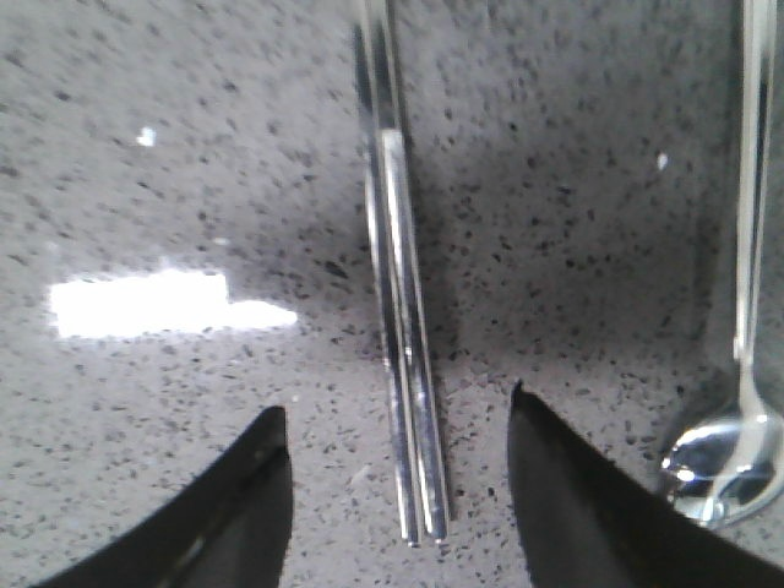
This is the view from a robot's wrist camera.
How far ahead of your fingertips is the spoon located at [723, 471], counting only the way the gripper faces?
(A) 72 mm
(B) 210 mm
(C) 42 mm
(D) 123 mm
Answer: C
Quick one: lateral offset from the jaws to the spoon located at [723, 471]?
(A) 89 mm to the right
(B) 89 mm to the left
Answer: A
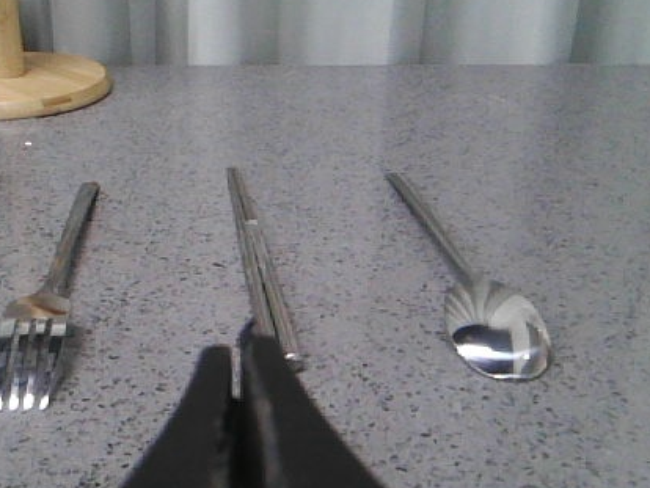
How far ahead of your fingertips is the spoon, counting only the way the gripper faces?
(A) 158 mm
(B) 328 mm
Answer: A
Quick one: lateral offset from the jaws to the spoon?
(A) 99 mm to the left
(B) 99 mm to the right
Answer: B
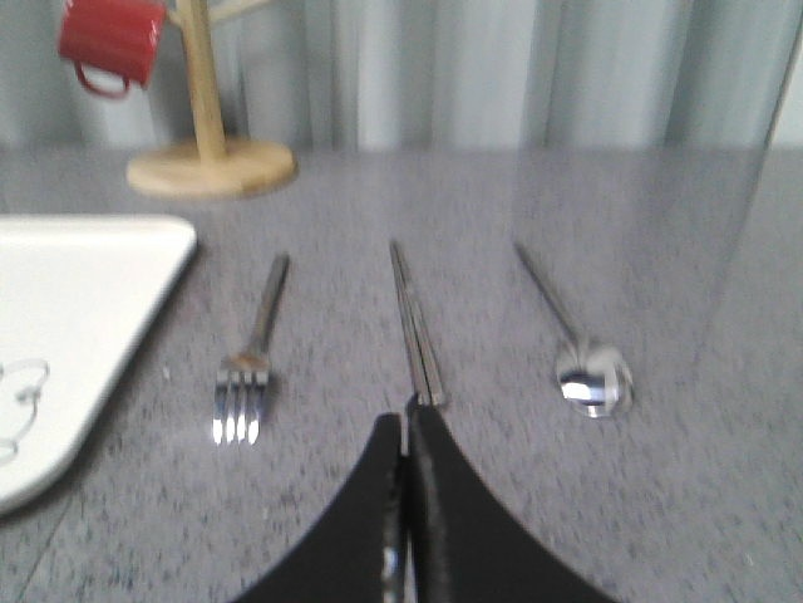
How far ahead of your fingertips is the spoon, counting only the way the gripper faces?
(A) 365 mm
(B) 176 mm
Answer: B
Quick one: lateral offset from the jaws to the spoon?
(A) 94 mm to the right
(B) 94 mm to the left
Answer: A
